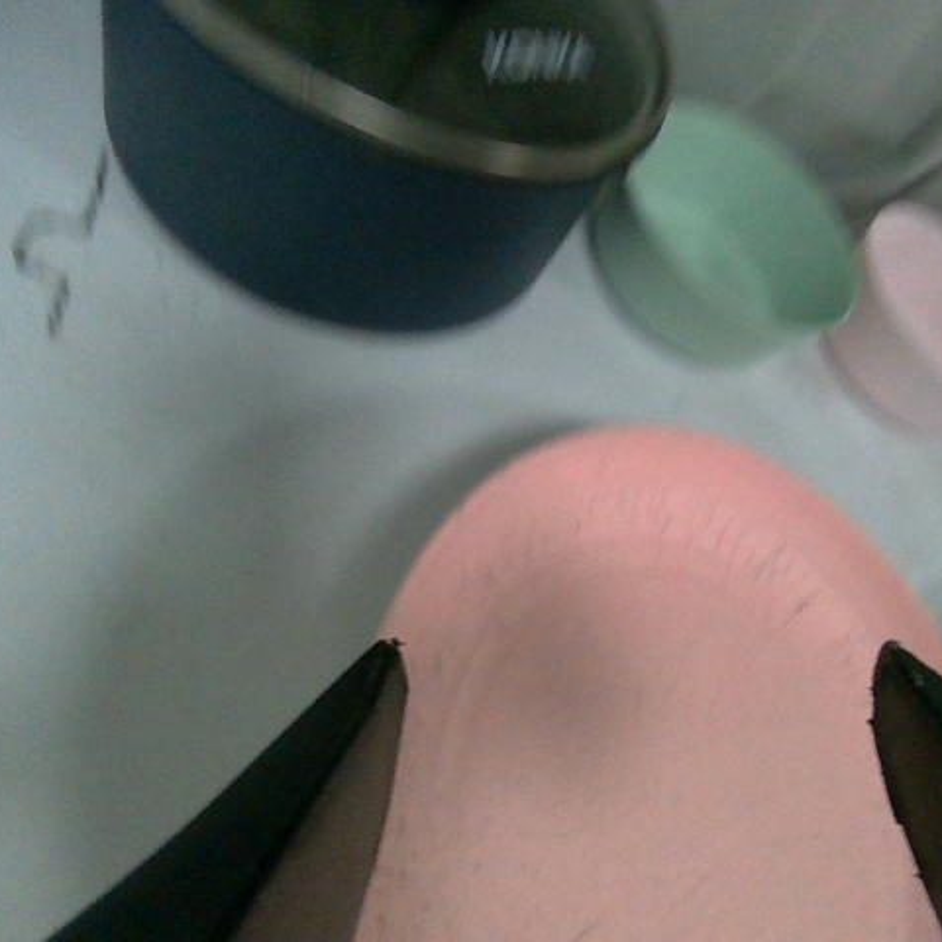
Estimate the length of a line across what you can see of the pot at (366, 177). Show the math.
True size ≈ 15.2 cm
Opposite edges: (120, 166), (625, 166)
Size in the image = 625 - 120 = 505 px
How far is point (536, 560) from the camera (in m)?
0.231
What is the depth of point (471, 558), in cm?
20.9
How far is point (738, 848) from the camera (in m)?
0.227
